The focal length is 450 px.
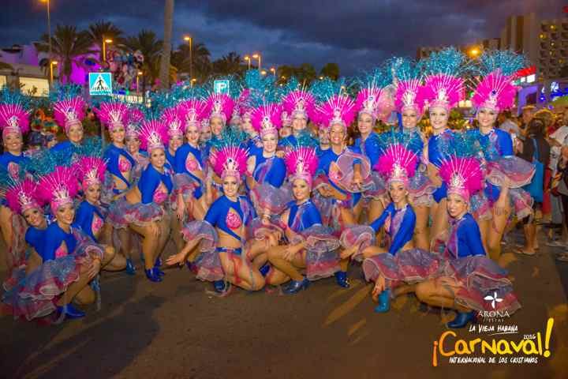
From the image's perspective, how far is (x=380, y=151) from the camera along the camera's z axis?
5.77 m

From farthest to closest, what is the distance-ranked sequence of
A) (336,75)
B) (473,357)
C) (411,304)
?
1. (336,75)
2. (411,304)
3. (473,357)

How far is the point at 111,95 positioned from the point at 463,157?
6.10m

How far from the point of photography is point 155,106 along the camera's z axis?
7.41 meters

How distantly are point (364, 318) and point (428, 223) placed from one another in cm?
150

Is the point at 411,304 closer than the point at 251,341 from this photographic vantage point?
No

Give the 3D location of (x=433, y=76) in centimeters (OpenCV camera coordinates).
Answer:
(179, -135, 544)

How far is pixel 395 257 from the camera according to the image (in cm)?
464

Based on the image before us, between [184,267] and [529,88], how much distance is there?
44.3 metres

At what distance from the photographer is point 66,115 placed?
6.41 metres

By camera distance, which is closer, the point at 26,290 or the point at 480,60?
the point at 26,290

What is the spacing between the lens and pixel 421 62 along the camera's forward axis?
5902 millimetres

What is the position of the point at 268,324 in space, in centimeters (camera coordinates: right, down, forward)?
(-16, 138, 466)

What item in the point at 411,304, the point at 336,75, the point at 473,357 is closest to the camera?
the point at 473,357

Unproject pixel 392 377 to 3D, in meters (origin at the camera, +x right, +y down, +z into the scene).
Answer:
(0.86, 1.49, 3.60)

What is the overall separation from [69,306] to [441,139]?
177 inches

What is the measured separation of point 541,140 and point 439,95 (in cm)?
350

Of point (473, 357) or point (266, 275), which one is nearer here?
point (473, 357)

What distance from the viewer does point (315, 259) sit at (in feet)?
17.2

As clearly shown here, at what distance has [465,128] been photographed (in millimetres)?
6023

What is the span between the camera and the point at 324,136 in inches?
256

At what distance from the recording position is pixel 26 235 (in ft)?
16.2

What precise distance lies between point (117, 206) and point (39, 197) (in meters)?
1.15
